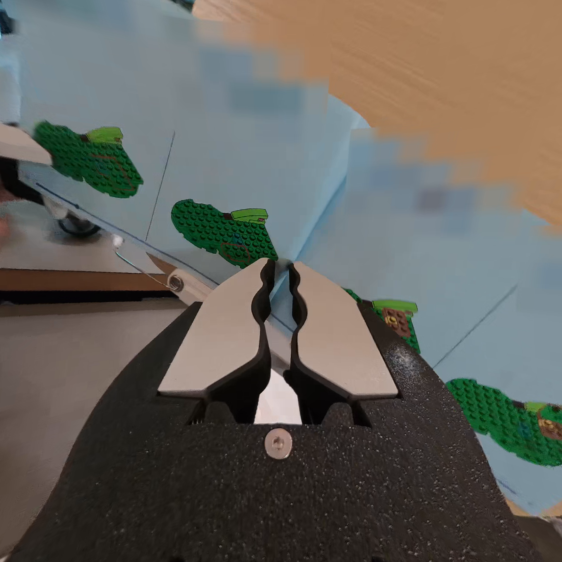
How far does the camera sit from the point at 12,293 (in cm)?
27.0

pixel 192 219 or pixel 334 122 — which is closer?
pixel 334 122

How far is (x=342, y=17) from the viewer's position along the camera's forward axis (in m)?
0.114

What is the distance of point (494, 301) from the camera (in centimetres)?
12.4

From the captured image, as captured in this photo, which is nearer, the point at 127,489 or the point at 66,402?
the point at 127,489

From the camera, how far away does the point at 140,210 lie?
154mm

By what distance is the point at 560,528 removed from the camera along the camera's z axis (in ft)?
3.754

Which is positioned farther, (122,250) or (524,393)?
(122,250)

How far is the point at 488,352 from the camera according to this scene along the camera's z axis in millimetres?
131

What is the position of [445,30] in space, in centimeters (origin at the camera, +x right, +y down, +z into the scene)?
(7.4, -11.2, 10.5)

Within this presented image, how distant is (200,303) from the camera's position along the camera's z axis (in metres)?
0.093

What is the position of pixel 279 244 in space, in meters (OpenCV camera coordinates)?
(-0.001, -0.021, 0.138)

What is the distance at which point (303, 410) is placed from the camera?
0.284m

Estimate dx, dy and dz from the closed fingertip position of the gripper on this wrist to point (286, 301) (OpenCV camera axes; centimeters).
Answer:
(0.3, 2.3, 0.4)

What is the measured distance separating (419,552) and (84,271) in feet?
1.139

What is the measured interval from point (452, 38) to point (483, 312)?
0.131 metres

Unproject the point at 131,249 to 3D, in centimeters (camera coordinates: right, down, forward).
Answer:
(-20.9, -4.4, 32.9)

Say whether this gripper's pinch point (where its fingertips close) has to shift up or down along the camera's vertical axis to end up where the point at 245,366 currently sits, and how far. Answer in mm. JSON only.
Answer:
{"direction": "down", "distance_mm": 35}

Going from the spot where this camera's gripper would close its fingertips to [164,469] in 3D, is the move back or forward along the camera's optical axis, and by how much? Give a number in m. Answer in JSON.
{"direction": "back", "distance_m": 0.098}

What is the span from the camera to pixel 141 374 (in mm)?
67

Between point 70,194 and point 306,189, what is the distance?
0.527 feet

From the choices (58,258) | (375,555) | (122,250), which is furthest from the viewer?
(122,250)

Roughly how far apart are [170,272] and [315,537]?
15.4 cm

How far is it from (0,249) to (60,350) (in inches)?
4.96

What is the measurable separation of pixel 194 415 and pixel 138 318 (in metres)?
0.301

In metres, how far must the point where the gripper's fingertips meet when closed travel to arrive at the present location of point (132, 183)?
0.109

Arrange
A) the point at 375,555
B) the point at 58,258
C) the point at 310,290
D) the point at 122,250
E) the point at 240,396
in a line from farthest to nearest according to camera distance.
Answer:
the point at 122,250 > the point at 58,258 > the point at 310,290 > the point at 240,396 > the point at 375,555
